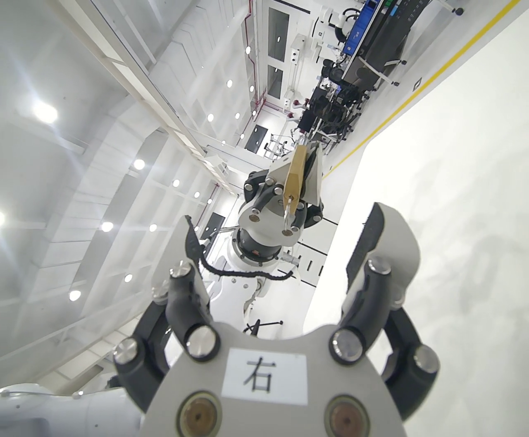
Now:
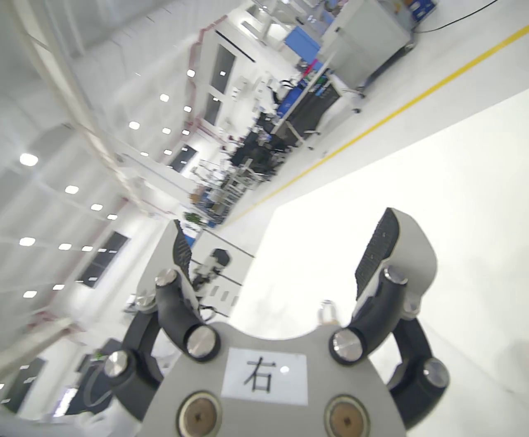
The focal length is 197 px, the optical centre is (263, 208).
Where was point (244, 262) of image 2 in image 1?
[328, 230]
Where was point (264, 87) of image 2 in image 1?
[325, 27]
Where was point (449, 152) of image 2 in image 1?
out of view
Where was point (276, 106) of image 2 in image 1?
[342, 45]
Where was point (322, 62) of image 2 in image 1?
out of view
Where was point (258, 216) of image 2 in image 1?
[338, 179]
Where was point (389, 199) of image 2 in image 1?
out of view
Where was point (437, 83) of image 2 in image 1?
out of view
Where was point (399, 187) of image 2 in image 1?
out of view
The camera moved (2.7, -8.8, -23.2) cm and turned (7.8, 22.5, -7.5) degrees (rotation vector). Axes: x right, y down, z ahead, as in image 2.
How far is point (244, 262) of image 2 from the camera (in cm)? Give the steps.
In image 1: (328, 230)
Lens distortion: small
With the camera's turn undone = (328, 230) rotated by (-7.8, -22.5, 7.5) degrees = (244, 260)
Disparity in y = 260 - 262 = -2 px, too small to triangulate
Depth by eye: about 237.8 cm
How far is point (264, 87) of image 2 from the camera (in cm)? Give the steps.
In image 1: (325, 27)
Lens distortion: too large to triangulate
Depth by eye: about 403.1 cm
